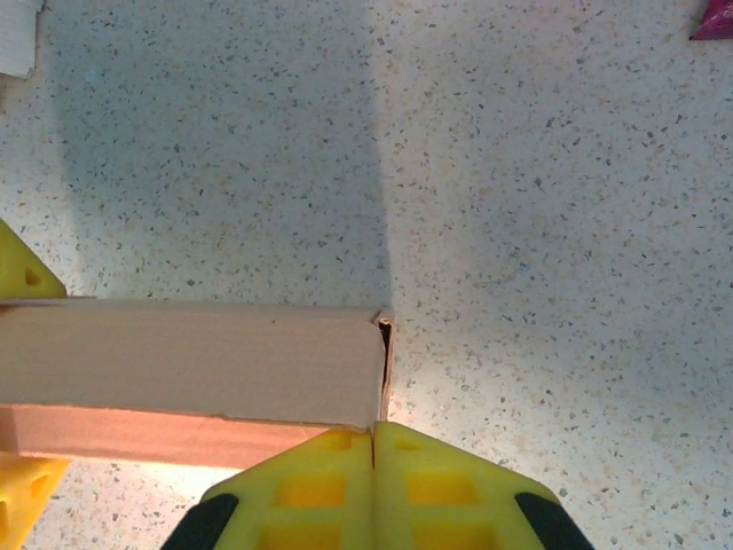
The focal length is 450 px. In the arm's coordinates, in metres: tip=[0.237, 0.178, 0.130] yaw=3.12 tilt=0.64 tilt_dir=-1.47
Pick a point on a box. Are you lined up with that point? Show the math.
Box: at (176, 383)
Going straight down, the gripper lands at: (397, 396)
Gap right in the picture ≈ -0.048 m
Gap up in the picture ≈ 0.013 m
Picture right, in the arm's axes = (cos(yaw), sin(yaw)) = (cos(3.12), sin(3.12)) = (-1.000, 0.022)
Picture up, in the arm's axes = (-sin(yaw), cos(yaw)) = (-0.022, -1.000)
Move = gap right × picture right + gap up × picture up = -0.048 × (-1.000, 0.022) + 0.013 × (-0.022, -1.000) = (0.048, -0.014) m
Target = tip + move = (0.237, 0.178) + (0.048, -0.014) = (0.285, 0.164) m
Length of the move = √(0.048² + (-0.014)²) = 0.050 m
Lined up (within 0.02 m)? 0.050 ≥ 0.02, so no
